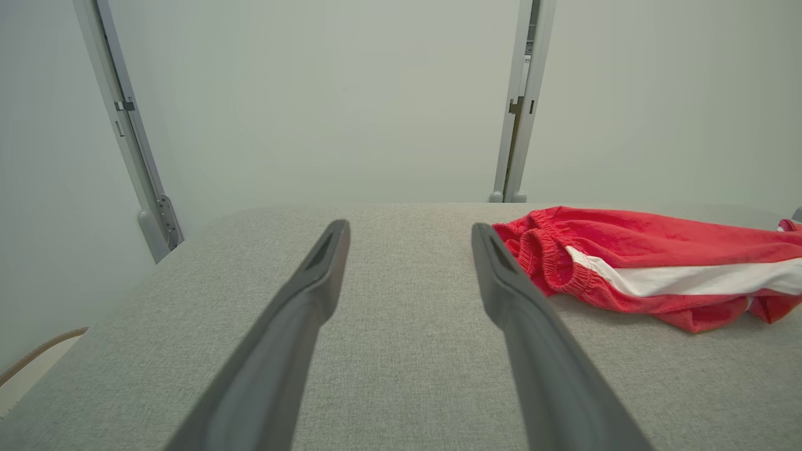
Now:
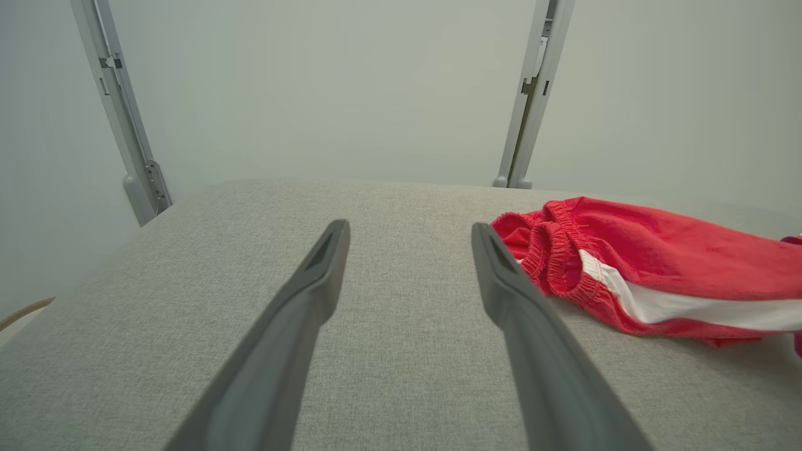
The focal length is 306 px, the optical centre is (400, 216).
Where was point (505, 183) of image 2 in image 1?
[500, 197]
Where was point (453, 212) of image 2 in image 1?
[449, 228]
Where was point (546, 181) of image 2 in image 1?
[541, 194]
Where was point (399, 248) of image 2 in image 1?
[402, 264]
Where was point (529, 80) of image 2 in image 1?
[515, 100]
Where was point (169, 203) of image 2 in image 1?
[180, 235]
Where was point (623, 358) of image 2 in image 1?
[607, 349]
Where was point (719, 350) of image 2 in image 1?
[696, 338]
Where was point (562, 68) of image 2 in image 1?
[545, 88]
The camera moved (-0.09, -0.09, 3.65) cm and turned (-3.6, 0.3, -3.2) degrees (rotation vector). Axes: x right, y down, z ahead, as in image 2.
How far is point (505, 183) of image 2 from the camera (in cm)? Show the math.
Same point in image 1: (500, 197)
Lens distortion: small
Without the rotation = (500, 197) rotated by (3.6, -0.3, 3.2) degrees = (500, 183)
Shift in x = 500 − 505 = -5 px, too small to triangulate
Estimated depth ≈ 88.3 cm
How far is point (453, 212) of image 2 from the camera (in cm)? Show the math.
Same point in image 1: (449, 228)
Lens distortion: small
Without the rotation = (449, 228) rotated by (3.6, -0.3, 3.2) degrees = (447, 211)
Shift in x = 447 − 453 = -6 px, too small to triangulate
Estimated depth ≈ 40.1 cm
